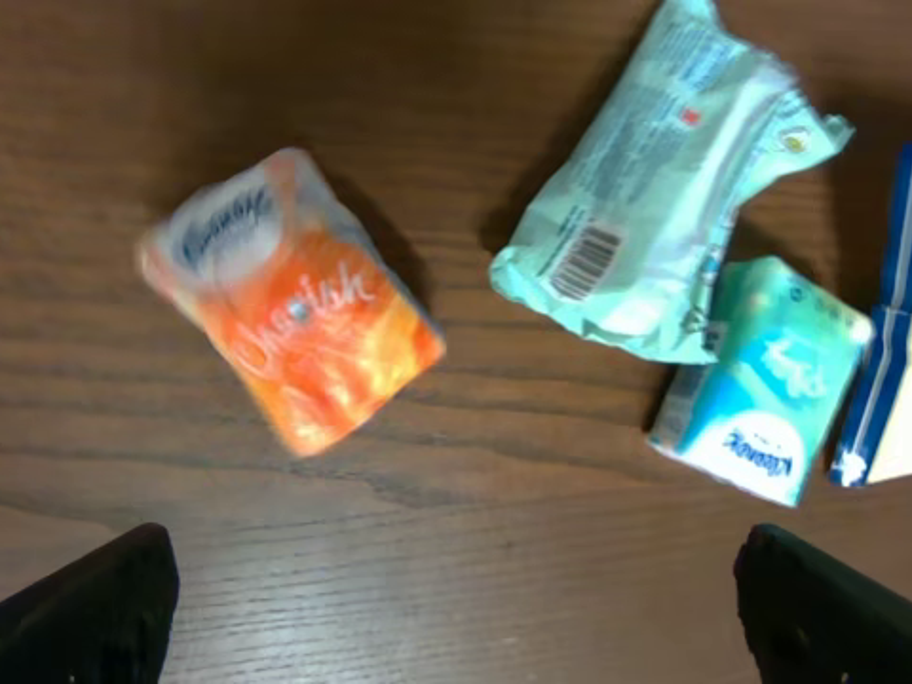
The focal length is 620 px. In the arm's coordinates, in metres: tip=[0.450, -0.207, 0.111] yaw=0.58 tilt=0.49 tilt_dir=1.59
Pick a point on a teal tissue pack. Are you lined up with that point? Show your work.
Teal tissue pack: pixel (762, 377)
Going straight down, the gripper lands at: (355, 430)
Gap right in the picture ≈ 0.129 m
Gap up in the picture ≈ 0.018 m
Picture right, in the arm's axes = (cos(yaw), sin(yaw)) = (cos(0.58), sin(0.58)) = (0.836, 0.548)
Picture up, in the arm's axes = (-sin(yaw), cos(yaw)) = (-0.548, 0.836)
Move = gap right * picture right + gap up * picture up = 0.129 * (0.836, 0.548) + 0.018 * (-0.548, 0.836) = (0.098, 0.086) m
Goal = tip + move = (0.450, -0.207) + (0.098, 0.086) = (0.548, -0.121) m
Distance to move = sqrt(0.098^2 + 0.086^2) = 0.130 m
Lined up (within 0.02 m)? 0.130 >= 0.02, so no
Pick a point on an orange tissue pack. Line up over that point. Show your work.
Orange tissue pack: pixel (295, 299)
Going straight down, the gripper lands at: (355, 430)
Gap right in the picture ≈ -0.019 m
Gap up in the picture ≈ 0.041 m
Picture right, in the arm's axes = (cos(yaw), sin(yaw)) = (cos(0.58), sin(0.58)) = (0.836, 0.548)
Picture up, in the arm's axes = (-sin(yaw), cos(yaw)) = (-0.548, 0.836)
Move = gap right * picture right + gap up * picture up = -0.019 * (0.836, 0.548) + 0.041 * (-0.548, 0.836) = (-0.038, 0.024) m
Goal = tip + move = (0.450, -0.207) + (-0.038, 0.024) = (0.412, -0.183) m
Distance to move = sqrt((-0.038)^2 + 0.024^2) = 0.045 m
Lined up already (within 0.02 m)? 0.045 >= 0.02, so no
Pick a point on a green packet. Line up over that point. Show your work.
Green packet: pixel (656, 181)
Going straight down, the gripper lands at: (355, 430)
Gap right in the picture ≈ 0.085 m
Gap up in the picture ≈ 0.078 m
Picture right, in the arm's axes = (cos(yaw), sin(yaw)) = (cos(0.58), sin(0.58)) = (0.836, 0.548)
Picture up, in the arm's axes = (-sin(yaw), cos(yaw)) = (-0.548, 0.836)
Move = gap right * picture right + gap up * picture up = 0.085 * (0.836, 0.548) + 0.078 * (-0.548, 0.836) = (0.028, 0.112) m
Goal = tip + move = (0.450, -0.207) + (0.028, 0.112) = (0.478, -0.095) m
Distance to move = sqrt(0.028^2 + 0.112^2) = 0.115 m
Lined up already (within 0.02 m)? 0.115 >= 0.02, so no
